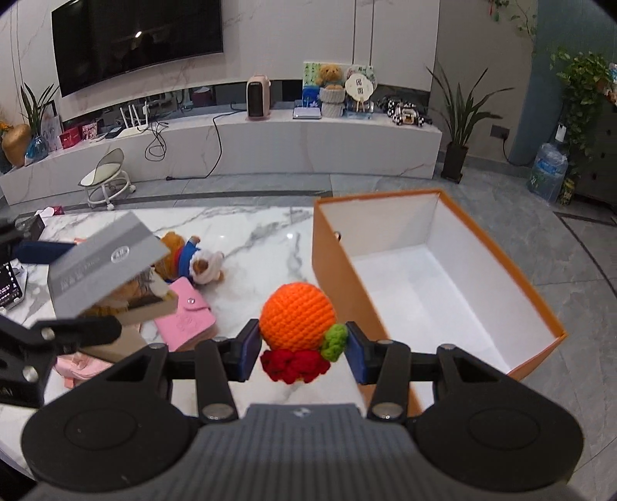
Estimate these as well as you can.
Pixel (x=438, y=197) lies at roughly 42 centimeters from the camera.
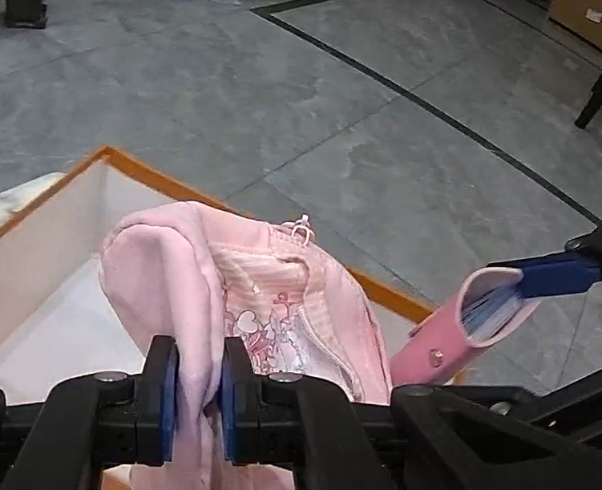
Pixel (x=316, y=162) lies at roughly 144 centimeters from the camera.
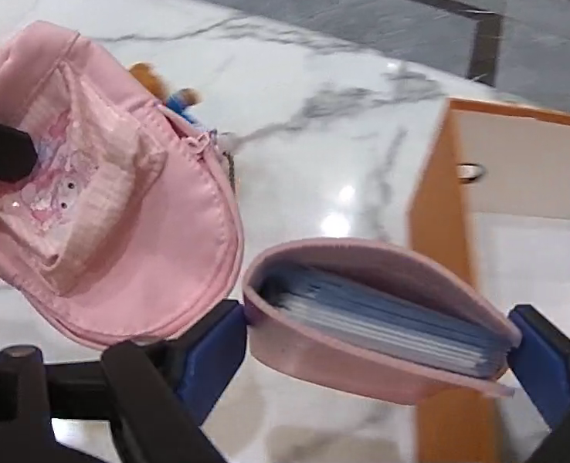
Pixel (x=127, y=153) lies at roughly 18 centimeters from the camera.
